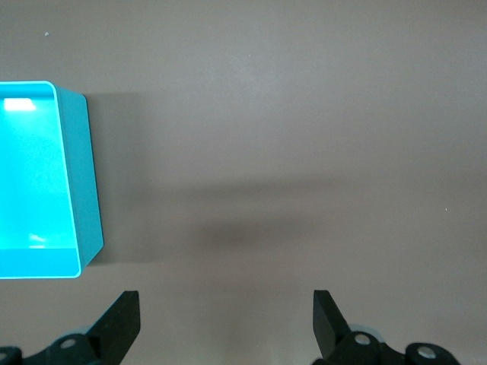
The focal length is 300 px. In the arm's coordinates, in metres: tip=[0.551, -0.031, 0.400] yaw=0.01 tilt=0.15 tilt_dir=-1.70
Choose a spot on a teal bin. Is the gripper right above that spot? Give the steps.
Teal bin: pixel (75, 190)
Spot straight below the gripper: (244, 169)
Offset right in the picture ~ -0.279 m
Offset up in the picture ~ -0.015 m
Picture right, in the arm's axes = (cos(yaw), sin(yaw)) = (cos(0.01), sin(0.01)) = (1.000, 0.010)
Picture up, in the arm's axes = (-sin(yaw), cos(yaw)) = (-0.010, 1.000)
Move = offset right * picture right + offset up * picture up = -0.279 * (1.000, 0.010) + (-0.015) * (-0.010, 1.000) = (-0.279, -0.018) m
New position = tip + move = (0.551, -0.031) + (-0.279, -0.018) = (0.272, -0.049) m
Length of the move = sqrt((-0.279)**2 + (-0.018)**2) = 0.280 m
Lined up (within 0.02 m)? 0.280 >= 0.02, so no
